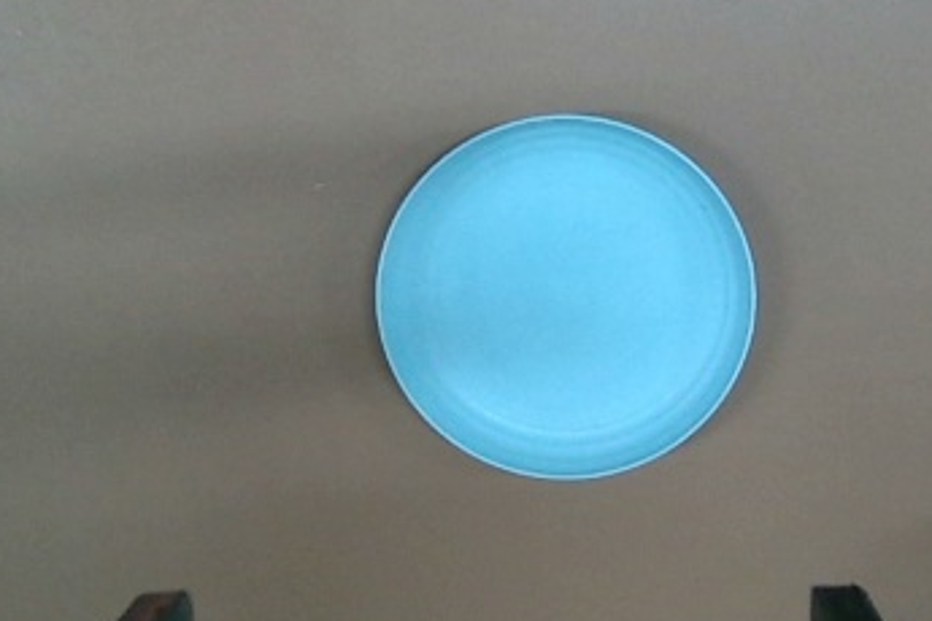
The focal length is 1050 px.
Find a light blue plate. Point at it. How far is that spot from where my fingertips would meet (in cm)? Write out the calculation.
Where the fingertips would meet: at (508, 603), depth ≈ 16.4 cm
Light blue plate: at (565, 274), depth ≈ 56.4 cm
Ahead = object depth - fingertip depth = 56.4 - 16.4 = 40.0 cm
Right of the fingertips ≈ 0.5 cm
Down from the fingertips ≈ -3.2 cm
Total distance = √(ahead² + right² + down²) = √(40.0² + 0.5² + (-3.2)²) = 40.1 cm
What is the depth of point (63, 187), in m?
0.560
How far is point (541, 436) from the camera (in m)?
0.576
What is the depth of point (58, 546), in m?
0.598
